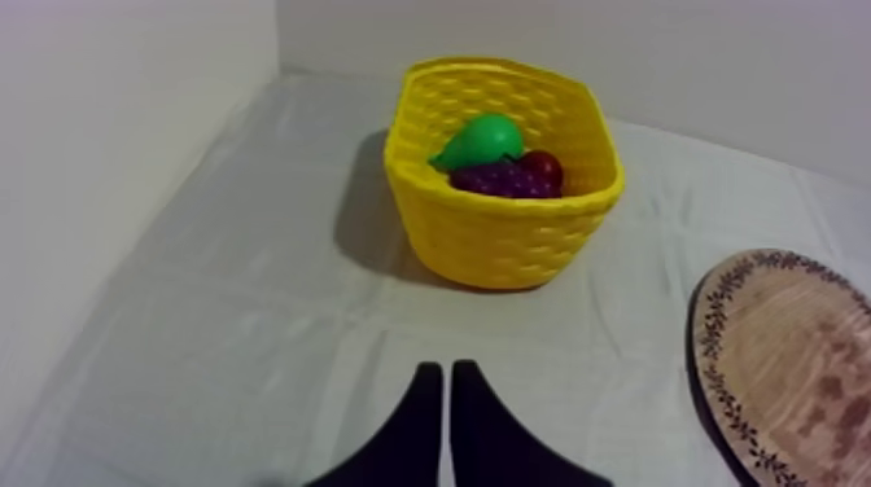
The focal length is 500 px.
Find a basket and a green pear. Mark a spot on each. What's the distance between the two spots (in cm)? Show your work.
Basket: pixel (499, 240), depth ≈ 36.3 cm
Green pear: pixel (480, 135), depth ≈ 49.0 cm
Offset across the image ≈ 10.7 cm
Depth offset = 49.0 − 36.3 = 12.7 cm
Distance = √(offset across the image² + depth offset²) = √(10.7² + 12.7²) = 16.6 cm
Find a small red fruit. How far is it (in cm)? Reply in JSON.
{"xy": [545, 166], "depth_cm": 47.2}
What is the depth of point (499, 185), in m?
0.433
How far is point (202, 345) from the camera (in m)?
0.373
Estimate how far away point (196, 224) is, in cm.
46.9
